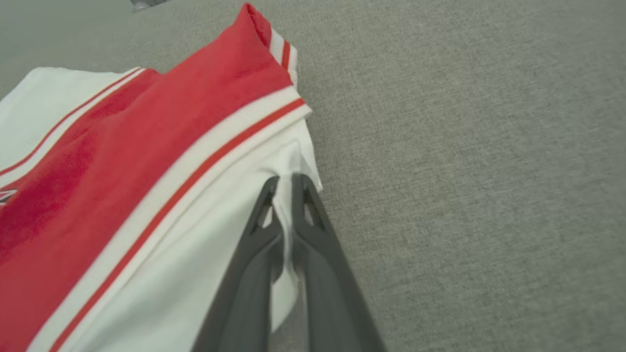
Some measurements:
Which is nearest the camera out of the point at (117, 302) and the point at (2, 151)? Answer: point at (117, 302)
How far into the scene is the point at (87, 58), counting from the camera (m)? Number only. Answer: 0.248
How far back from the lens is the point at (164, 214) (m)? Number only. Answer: 0.123
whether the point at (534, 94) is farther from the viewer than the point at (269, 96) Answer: yes
